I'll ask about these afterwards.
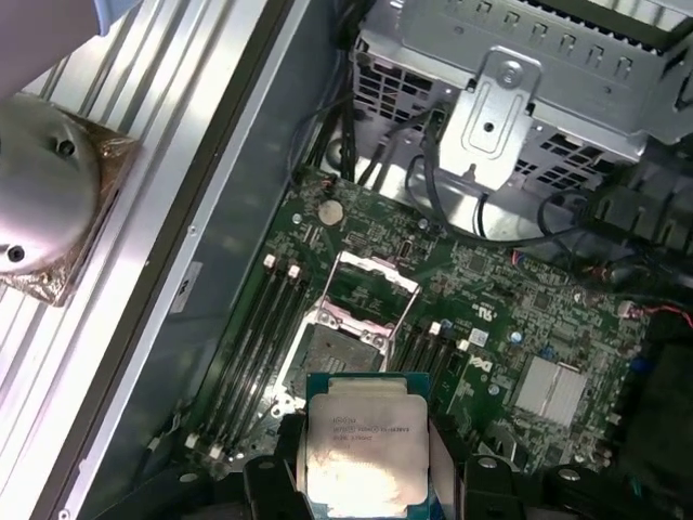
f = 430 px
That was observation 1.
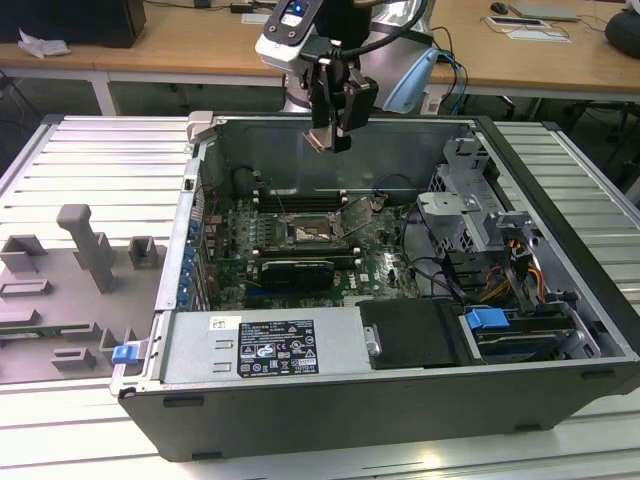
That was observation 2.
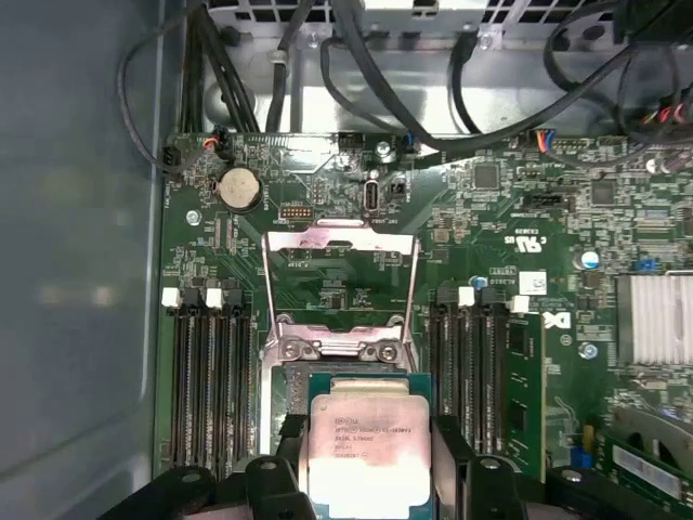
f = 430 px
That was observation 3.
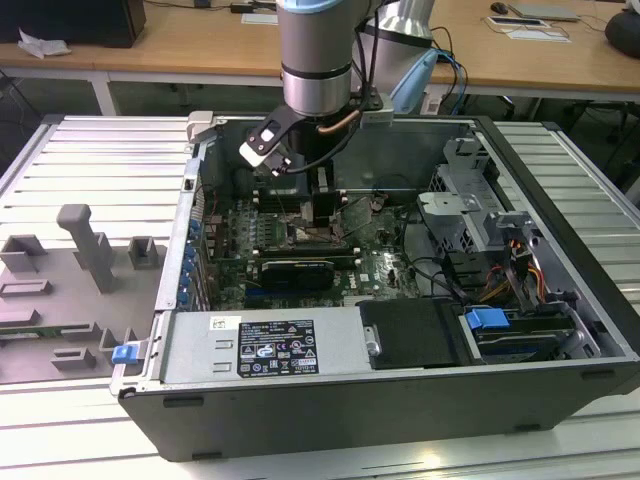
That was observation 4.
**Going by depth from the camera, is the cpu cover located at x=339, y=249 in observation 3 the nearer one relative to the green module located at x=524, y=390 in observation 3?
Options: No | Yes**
No

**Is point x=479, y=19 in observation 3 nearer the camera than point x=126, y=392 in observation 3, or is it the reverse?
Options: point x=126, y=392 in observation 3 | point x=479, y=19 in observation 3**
point x=479, y=19 in observation 3

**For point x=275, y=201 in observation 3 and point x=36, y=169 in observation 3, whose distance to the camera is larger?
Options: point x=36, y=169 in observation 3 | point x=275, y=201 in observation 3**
point x=275, y=201 in observation 3

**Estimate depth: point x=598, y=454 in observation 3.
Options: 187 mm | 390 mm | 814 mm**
187 mm

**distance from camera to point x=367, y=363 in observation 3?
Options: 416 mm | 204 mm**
204 mm

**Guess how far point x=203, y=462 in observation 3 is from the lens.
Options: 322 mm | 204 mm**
204 mm

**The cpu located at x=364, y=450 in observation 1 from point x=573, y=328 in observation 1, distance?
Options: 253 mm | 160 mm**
253 mm

